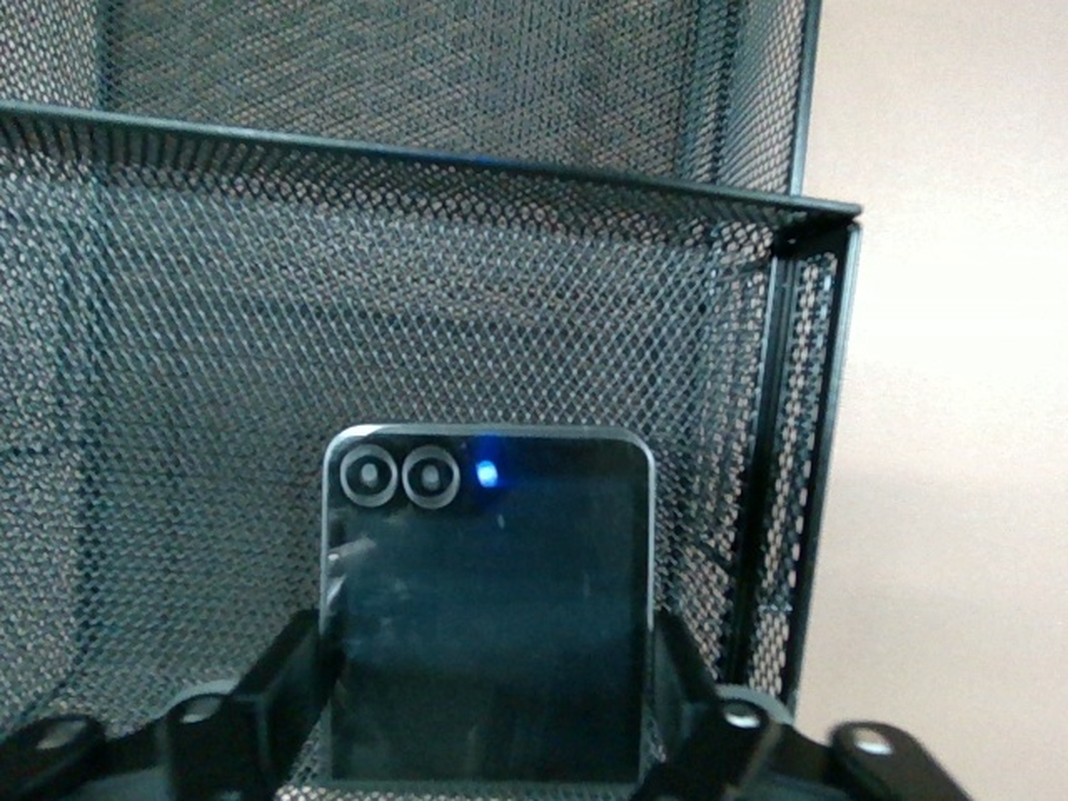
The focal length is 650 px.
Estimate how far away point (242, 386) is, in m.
0.267
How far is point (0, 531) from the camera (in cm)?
23.7
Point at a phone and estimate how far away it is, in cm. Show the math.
Position in the image: (488, 599)
Endpoints: (321, 603), (651, 608)
Apparent span = sqrt((651 - 321)**2 + (608 - 603)**2) = 330 px
True span ~ 7.2 cm
Depth = focal length * true span / apparent span = 650 * 7.2 / 330 = 14.2 cm
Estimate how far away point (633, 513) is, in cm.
14.1
